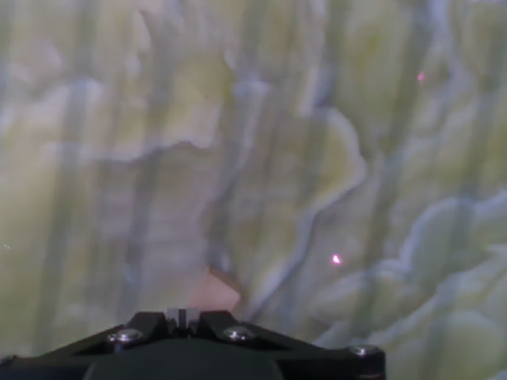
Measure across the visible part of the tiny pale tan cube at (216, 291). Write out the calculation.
Physical size ≈ 2.3 cm
Edge pixels: (196, 286), (240, 298)
Size in pixels = √((240 - 196)² + (298 - 286)²) = 46 px
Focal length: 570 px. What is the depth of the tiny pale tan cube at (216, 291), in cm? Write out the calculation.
Distance = focal length · physical size / size in pixels = 570 · 2.3 / 46 = 28.5 cm
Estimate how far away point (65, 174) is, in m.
0.288
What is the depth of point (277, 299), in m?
0.296
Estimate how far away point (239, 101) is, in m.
0.284
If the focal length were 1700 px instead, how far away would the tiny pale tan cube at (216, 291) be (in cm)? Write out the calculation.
Distance = focal length · physical size / size in pixels = 1700 · 2.3 / 46 = 85.0 cm
